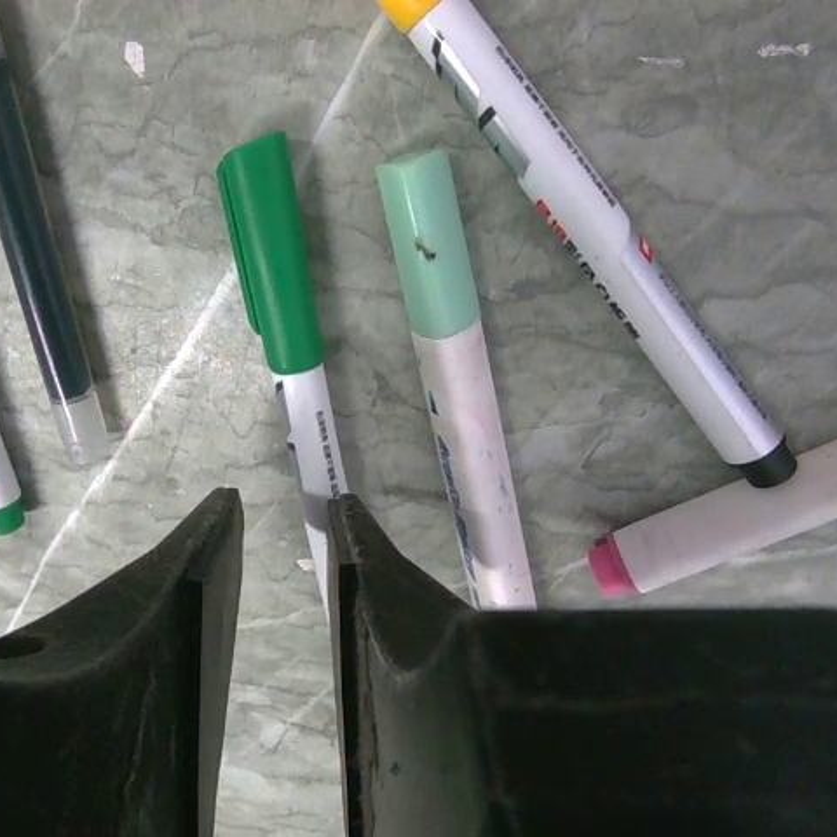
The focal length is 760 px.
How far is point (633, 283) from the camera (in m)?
0.122
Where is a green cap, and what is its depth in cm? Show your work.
Position in the image: (415, 178)
Opposite edges: (410, 156), (448, 336)
Apparent size = √((448 − 410)² + (336 − 156)²) = 184 px
Physical size ≈ 3.0 cm
Distance = focal length × physical size ÷ apparent size = 760 × 3.0 ÷ 184 = 12.4 cm
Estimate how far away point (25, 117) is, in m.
0.139
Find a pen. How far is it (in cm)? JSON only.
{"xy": [450, 35], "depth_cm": 11.2}
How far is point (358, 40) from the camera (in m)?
0.123
